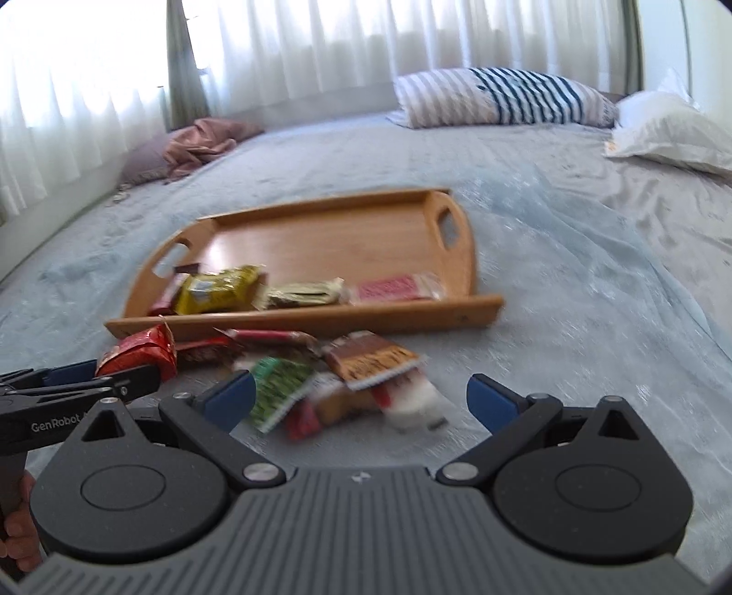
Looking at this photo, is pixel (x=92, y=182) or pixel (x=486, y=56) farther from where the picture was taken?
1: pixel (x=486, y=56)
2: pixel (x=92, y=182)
1: pixel (x=486, y=56)
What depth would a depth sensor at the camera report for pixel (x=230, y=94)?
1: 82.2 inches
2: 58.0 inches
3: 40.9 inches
2: 58.0 inches
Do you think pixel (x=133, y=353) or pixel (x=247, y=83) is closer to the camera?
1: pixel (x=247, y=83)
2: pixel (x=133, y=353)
2: pixel (x=133, y=353)
